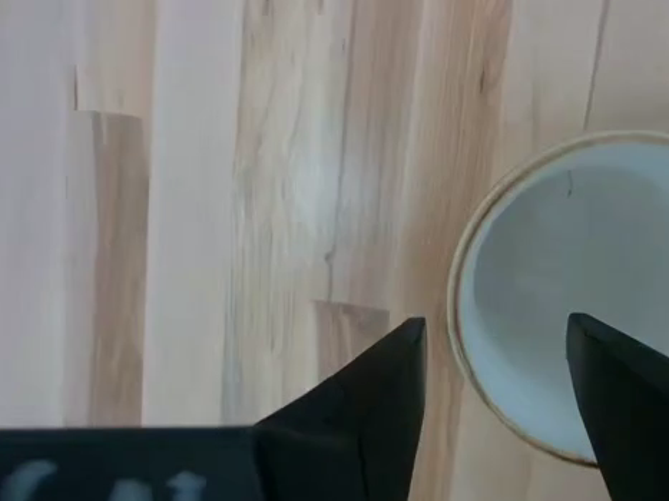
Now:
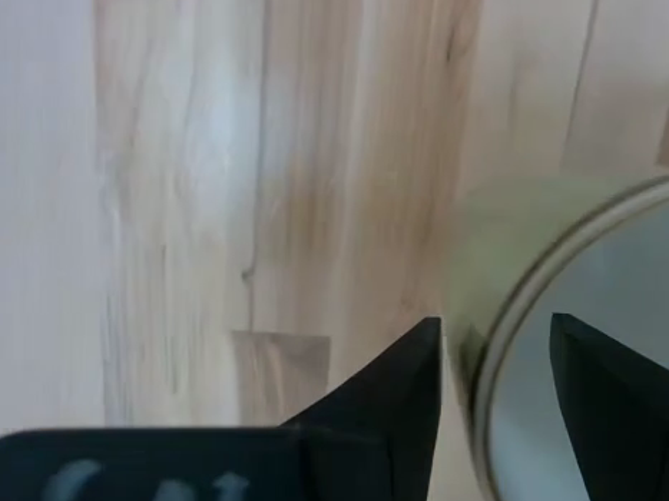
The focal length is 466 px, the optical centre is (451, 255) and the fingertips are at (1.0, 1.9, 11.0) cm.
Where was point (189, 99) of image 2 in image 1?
[295, 129]
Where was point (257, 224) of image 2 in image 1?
[337, 217]
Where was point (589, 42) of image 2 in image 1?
[597, 65]
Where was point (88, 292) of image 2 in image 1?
[219, 270]
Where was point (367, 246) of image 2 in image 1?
[418, 237]
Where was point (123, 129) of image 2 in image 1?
[252, 148]
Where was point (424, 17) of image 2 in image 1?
[462, 62]
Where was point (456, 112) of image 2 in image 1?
[488, 132]
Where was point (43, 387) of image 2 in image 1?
[185, 344]
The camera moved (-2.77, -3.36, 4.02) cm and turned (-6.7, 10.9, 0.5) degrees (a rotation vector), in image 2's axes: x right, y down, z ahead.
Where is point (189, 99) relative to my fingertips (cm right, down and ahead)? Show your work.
Match in image 1: (295, 129)
Lens distortion: small
Without the rotation = (295, 129) rotated by (6.7, -10.9, -0.5) degrees = (177, 55)
Parallax in y = 55 - 99 = -44 px
Pixels from centre = 55 - 255 = -200 px
Depth = (focal length * move down - pixels from centre * move ahead) / parallax = (466 * (-3.36) - (-200) * 4.02) / (-44) = (-1565.76 - (-804)) / (-44) = -761.76 / (-44) = 17.3 cm
Right of the camera = (x - centre x) * depth / focal length = (189 - 451) * 17.3 / 466 = -9.7 cm
Down from the camera = (y - centre y) * depth / focal length = (99 - 255) * 17.3 / 466 = -5.8 cm
Offset = (right, down, depth) - fingertips = (-9.7, -5.8, 17.3) - (1.0, 1.9, 11.0) = (-10.7, -7.7, 6.3) cm
Between the fingers? no
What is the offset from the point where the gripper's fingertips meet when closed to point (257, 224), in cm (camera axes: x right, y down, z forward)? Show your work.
Match in image 1: (337, 217)
Lens distortion: small
Without the rotation = (337, 217) rotated by (6.7, -10.9, -0.5) degrees = (234, 158)
Parallax in y = 158 - 224 = -66 px
Pixels from centre = 158 - 255 = -97 px
Depth = (focal length * move down - pixels from centre * move ahead) / parallax = (466 * (-3.36) - (-97) * 4.02) / (-66) = (-1565.76 - (-389.94)) / (-66) = -1175.82 / (-66) = 17.8 cm
Right of the camera = (x - centre x) * depth / focal length = (257 - 451) * 17.8 / 466 = -7.4 cm
Down from the camera = (y - centre y) * depth / focal length = (224 - 255) * 17.8 / 466 = -1.2 cm
Offset = (right, down, depth) - fingertips = (-7.4, -1.2, 17.8) - (1.0, 1.9, 11.0) = (-8.4, -3.1, 6.8) cm
Between the fingers? no
